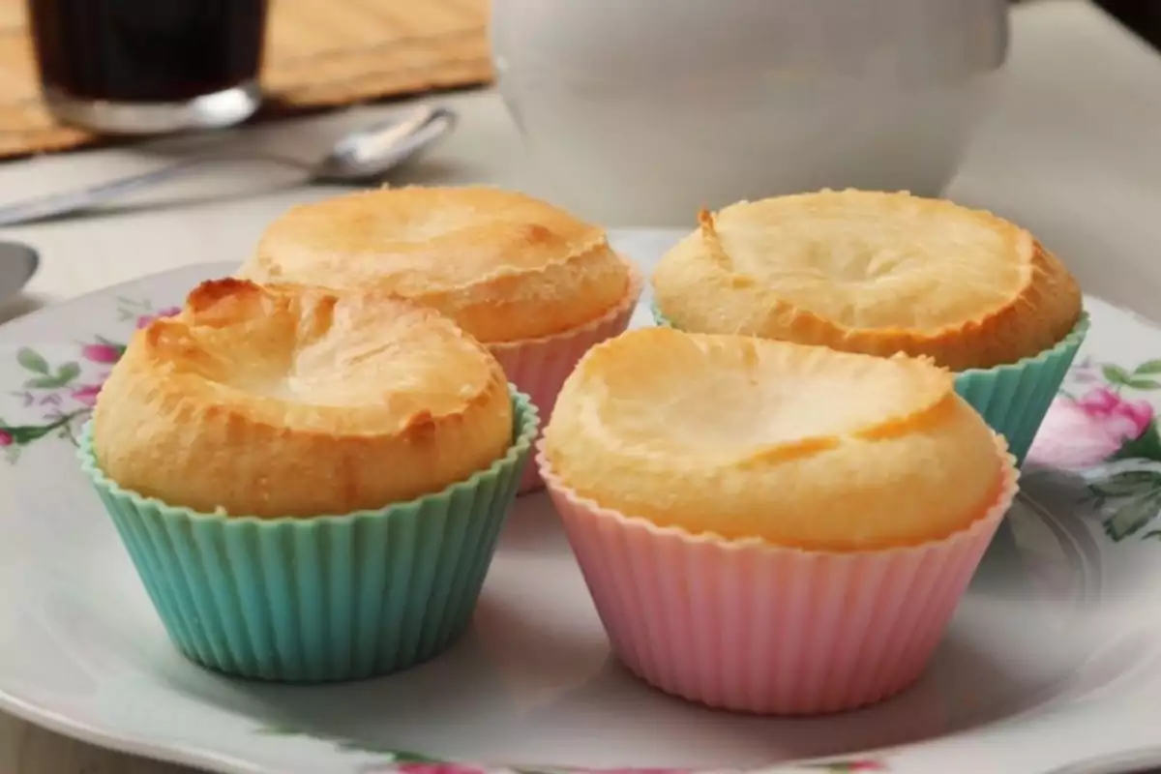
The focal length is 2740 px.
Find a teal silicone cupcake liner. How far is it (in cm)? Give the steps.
Position in the image: (319, 575)
Edge pixels: (149, 592), (490, 557)
Size in pixels = √((490 − 149)² + (592 − 557)²) = 343 px
True size ≈ 5.1 cm
Distance = focal length × true size ÷ size in pixels = 2740 × 5.1 ÷ 343 = 40.7 cm
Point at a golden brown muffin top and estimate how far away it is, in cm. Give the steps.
Position in the image: (773, 440)
Edge pixels: (553, 415), (1010, 467)
Size in pixels = √((1010 − 553)² + (467 − 415)²) = 460 px
True size ≈ 6.8 cm
Distance = focal length × true size ÷ size in pixels = 2740 × 6.8 ÷ 460 = 40.5 cm
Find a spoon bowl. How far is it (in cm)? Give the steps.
Position in the image: (382, 145)
Edge pixels: (312, 176), (454, 114)
Size in pixels = √((454 − 312)² + (176 − 114)²) = 155 px
True size ≈ 3.7 cm
Distance = focal length × true size ÷ size in pixels = 2740 × 3.7 ÷ 155 = 65.4 cm
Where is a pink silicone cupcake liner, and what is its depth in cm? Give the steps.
Position in the image: (770, 607)
Edge pixels: (592, 597), (947, 617)
Size in pixels = √((947 − 592)² + (617 − 597)²) = 356 px
True size ≈ 5.3 cm
Distance = focal length × true size ÷ size in pixels = 2740 × 5.3 ÷ 356 = 40.8 cm
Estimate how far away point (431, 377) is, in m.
0.417
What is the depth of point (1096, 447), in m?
0.483
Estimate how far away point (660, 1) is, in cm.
55.0
